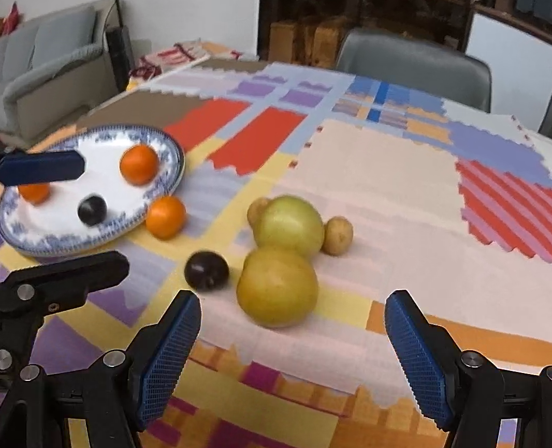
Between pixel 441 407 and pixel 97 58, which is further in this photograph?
pixel 97 58

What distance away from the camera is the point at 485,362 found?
68 millimetres

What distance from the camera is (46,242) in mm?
217

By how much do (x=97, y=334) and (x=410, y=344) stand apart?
18.7 cm

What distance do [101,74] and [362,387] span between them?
2238mm

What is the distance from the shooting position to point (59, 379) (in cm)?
6.8

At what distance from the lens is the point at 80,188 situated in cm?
28.4

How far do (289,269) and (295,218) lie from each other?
4.3cm

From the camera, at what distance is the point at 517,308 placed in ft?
0.652

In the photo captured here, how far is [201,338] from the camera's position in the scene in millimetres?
186

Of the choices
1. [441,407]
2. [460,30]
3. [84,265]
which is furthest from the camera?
[460,30]

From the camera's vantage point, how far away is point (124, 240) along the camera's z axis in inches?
9.48

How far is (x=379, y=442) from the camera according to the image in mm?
139

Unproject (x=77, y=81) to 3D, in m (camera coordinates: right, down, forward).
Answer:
(-1.246, -0.855, 1.556)

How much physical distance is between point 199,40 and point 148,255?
1.717m

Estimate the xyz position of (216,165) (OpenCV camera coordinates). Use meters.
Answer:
(-0.062, -0.061, 0.326)

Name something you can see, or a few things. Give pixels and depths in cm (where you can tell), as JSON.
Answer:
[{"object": "sofa", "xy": [45, 59]}, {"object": "dark plum", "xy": [91, 210], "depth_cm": 23.5}, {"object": "yellow pear", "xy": [278, 287], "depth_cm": 17.0}, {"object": "green pear", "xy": [289, 225], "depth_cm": 20.4}, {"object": "blue-patterned plate", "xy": [45, 237], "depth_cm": 22.3}]

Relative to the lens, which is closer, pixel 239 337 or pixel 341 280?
pixel 239 337
